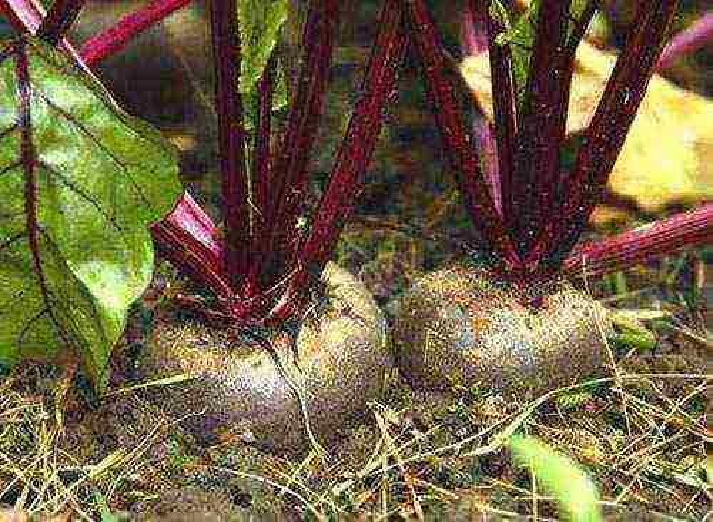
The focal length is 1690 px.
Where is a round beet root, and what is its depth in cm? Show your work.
Position in the image: (261, 381)
Endpoints: (153, 392), (387, 350)
Apparent size = sqrt((387 - 153)^2 + (392 - 350)^2) = 238 px
Physical size: about 7.6 cm
Distance = focal length * physical size / apparent size = 1690 * 7.6 / 238 = 54.0 cm
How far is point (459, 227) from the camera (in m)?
0.670
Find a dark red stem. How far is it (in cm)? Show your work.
Position in the image: (263, 164)
Endpoints: (254, 287), (274, 53)
Apparent size = sqrt((274 - 254)^2 + (287 - 53)^2) = 235 px
Physical size: about 7.2 cm
Distance = focal length * physical size / apparent size = 1690 * 7.2 / 235 = 51.8 cm
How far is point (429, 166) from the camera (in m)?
0.705
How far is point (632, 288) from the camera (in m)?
0.639
